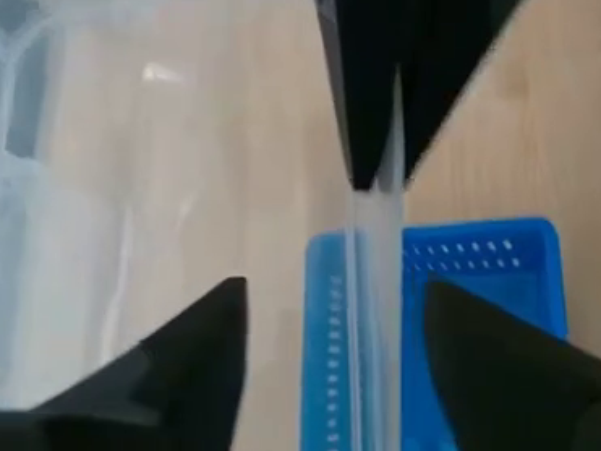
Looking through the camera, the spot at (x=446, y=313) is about 3.6 in away.
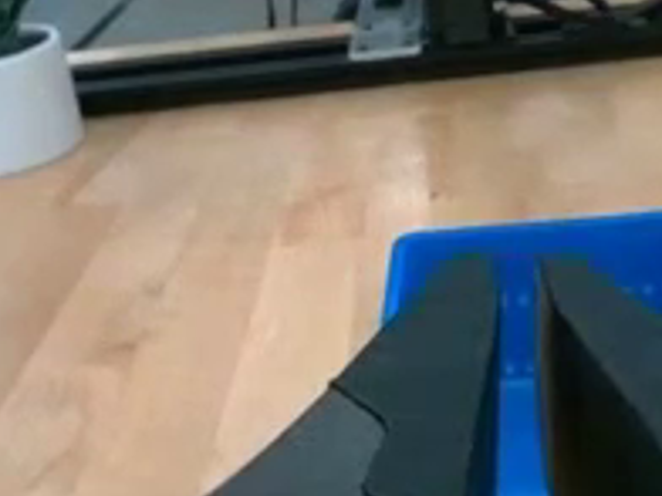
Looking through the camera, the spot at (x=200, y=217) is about 23.4 in away.
